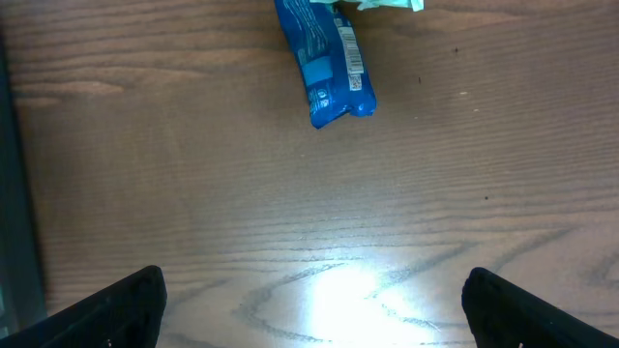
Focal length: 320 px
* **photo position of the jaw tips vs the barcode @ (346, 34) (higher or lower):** lower
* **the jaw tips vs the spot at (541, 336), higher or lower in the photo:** higher
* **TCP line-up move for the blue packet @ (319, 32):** right: 6 millimetres, up: 65 millimetres
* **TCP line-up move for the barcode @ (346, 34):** right: 26 millimetres, up: 63 millimetres
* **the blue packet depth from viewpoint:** 233 millimetres
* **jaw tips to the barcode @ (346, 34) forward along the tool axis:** 184 millimetres
